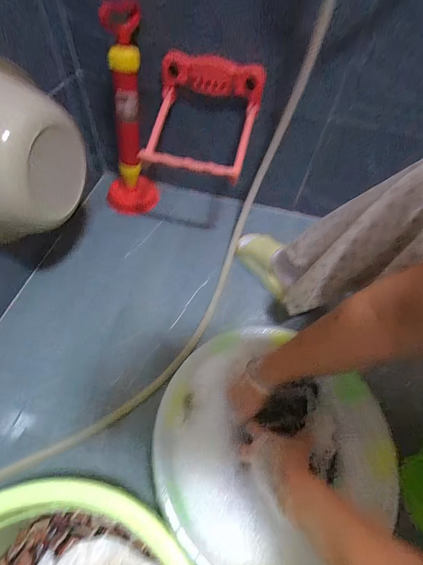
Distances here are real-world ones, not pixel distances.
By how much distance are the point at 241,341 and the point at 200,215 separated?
46.7 cm

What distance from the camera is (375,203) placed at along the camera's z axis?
408 mm

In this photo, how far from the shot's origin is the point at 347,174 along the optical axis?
0.77m

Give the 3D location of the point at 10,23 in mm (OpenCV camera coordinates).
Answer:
(-447, -577, 633)

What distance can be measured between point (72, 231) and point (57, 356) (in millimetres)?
323

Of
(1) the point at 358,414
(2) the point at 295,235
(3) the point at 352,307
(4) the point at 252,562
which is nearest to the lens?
(3) the point at 352,307

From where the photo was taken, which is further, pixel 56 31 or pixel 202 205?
pixel 202 205

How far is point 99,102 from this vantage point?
78.3cm

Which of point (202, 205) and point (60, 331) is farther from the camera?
point (202, 205)

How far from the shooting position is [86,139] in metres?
0.84

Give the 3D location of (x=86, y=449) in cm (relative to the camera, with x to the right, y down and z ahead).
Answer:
(-22.1, 29.4, 50.1)

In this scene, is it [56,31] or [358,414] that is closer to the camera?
[358,414]

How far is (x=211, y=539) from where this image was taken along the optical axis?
37.8 centimetres

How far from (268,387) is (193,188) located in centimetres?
64.2

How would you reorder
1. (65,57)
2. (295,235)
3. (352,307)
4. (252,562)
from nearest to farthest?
(352,307) < (252,562) < (65,57) < (295,235)

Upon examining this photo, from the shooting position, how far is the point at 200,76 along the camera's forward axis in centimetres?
62.0

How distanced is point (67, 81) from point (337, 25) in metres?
0.62

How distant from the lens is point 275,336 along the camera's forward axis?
0.52 m

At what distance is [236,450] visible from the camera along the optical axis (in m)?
0.45

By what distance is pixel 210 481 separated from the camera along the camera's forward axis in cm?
42.5

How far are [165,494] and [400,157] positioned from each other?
0.85 meters

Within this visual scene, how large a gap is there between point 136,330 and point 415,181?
1.819 ft

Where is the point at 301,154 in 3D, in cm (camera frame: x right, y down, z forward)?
(22.4, -31.9, 70.9)
